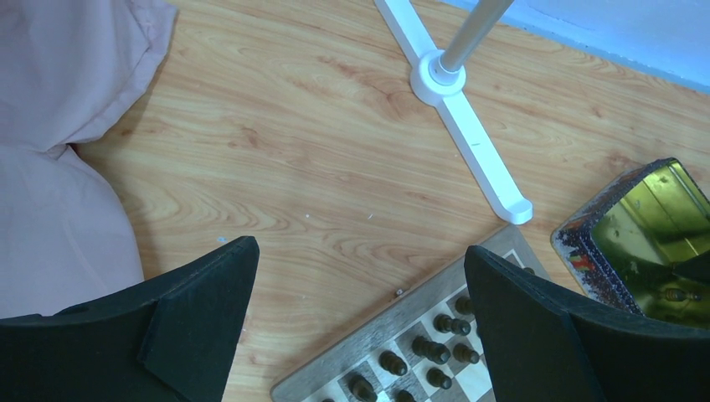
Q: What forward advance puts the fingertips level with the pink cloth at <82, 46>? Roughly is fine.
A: About 21 cm.
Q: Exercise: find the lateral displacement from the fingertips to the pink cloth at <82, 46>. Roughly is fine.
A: From here, 24 cm left.
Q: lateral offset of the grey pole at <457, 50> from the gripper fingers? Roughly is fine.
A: About 9 cm right, I think.
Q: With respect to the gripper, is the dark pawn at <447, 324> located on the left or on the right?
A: Right, that's it.
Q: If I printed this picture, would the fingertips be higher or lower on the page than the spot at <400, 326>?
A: The fingertips are higher in the picture.
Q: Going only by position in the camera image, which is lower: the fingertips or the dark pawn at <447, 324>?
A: The dark pawn at <447, 324> is lower in the camera image.
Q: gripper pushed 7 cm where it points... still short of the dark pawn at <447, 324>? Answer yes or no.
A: no
